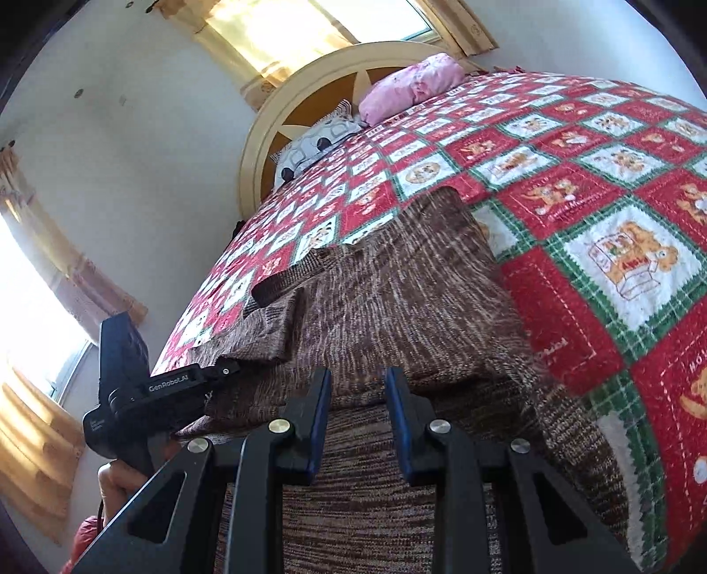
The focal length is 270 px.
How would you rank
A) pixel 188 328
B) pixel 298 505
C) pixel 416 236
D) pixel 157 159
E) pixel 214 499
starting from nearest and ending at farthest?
pixel 214 499, pixel 298 505, pixel 416 236, pixel 188 328, pixel 157 159

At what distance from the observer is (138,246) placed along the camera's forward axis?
1.391 metres

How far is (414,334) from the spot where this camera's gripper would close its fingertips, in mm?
41

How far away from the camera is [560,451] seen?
0.061 meters

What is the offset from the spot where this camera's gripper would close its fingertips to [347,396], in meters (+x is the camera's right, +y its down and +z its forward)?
(-0.006, 0.016, 0.019)

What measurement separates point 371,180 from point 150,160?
217.3 cm

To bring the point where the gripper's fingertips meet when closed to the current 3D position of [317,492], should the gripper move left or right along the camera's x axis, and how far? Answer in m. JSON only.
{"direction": "left", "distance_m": 0.022}

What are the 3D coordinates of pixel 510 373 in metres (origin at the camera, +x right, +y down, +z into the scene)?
(0.062, 0.028, 0.095)

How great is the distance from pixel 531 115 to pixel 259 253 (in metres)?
0.601

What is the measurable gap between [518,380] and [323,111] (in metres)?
1.751

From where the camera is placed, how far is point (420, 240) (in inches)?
7.82

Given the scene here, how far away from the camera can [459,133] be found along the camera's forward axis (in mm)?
394

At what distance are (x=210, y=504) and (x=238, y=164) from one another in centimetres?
199.2

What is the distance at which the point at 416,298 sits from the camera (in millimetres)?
166

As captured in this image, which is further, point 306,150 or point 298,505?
point 306,150

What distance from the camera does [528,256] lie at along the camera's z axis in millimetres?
138

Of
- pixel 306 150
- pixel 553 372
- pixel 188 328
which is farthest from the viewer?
pixel 306 150

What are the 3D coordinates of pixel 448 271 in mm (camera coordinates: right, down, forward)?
(57, -20, 162)

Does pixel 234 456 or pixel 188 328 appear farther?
pixel 188 328

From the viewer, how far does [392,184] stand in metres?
0.365

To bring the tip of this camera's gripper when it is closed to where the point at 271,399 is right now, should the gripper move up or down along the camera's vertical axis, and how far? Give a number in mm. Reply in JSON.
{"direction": "down", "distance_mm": 37}

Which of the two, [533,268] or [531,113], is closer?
[533,268]

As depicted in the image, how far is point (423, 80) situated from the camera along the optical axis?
886mm

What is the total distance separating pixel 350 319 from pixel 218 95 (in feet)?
6.504

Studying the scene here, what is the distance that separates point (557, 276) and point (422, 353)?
86 millimetres

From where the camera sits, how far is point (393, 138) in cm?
61.7

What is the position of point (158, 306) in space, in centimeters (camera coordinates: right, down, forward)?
(-127.0, 2.0, 140.5)
